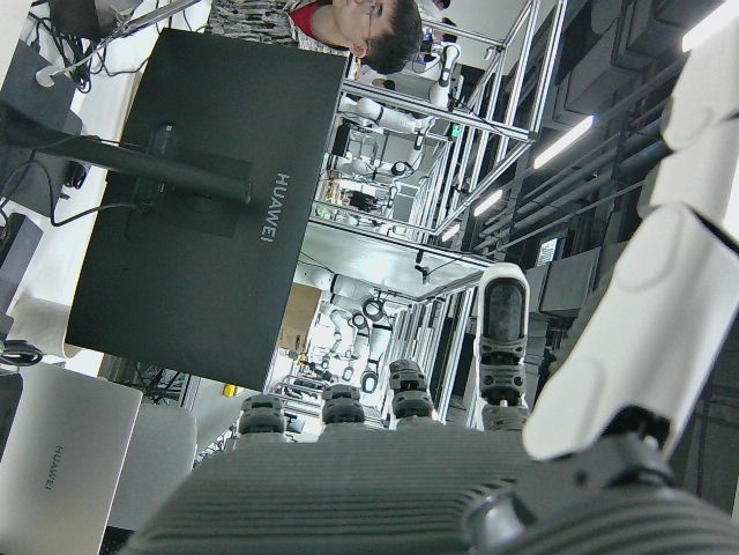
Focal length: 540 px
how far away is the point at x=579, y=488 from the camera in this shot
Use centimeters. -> I'd say 10.0 cm.
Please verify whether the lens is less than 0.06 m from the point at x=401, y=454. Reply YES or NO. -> NO
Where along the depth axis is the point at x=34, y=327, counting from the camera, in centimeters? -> Looks like 75.9 cm.
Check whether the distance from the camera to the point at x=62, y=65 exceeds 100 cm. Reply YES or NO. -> NO
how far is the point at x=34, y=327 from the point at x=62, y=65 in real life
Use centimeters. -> They're about 36.7 cm apart.
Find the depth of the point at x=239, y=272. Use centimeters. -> Somewhere near 74.4 cm.
